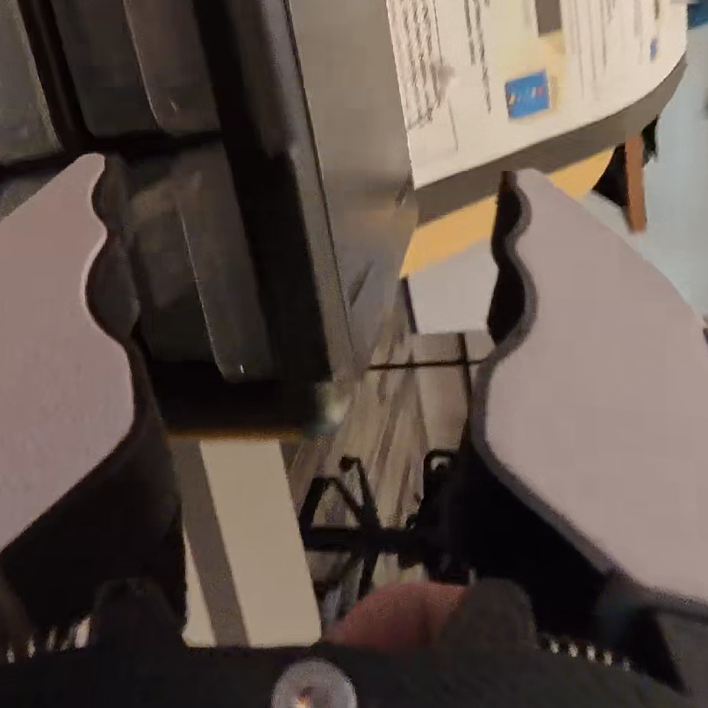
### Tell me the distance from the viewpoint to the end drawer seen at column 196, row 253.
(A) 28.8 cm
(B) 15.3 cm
B

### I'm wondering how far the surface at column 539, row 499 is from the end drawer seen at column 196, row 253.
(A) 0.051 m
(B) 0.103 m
B

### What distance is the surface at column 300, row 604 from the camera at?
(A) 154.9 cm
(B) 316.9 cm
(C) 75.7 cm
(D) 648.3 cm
C

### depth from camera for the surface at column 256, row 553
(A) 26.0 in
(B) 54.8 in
A

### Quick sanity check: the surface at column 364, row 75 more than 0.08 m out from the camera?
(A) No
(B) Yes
B

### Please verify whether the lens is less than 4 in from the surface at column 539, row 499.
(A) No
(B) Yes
B

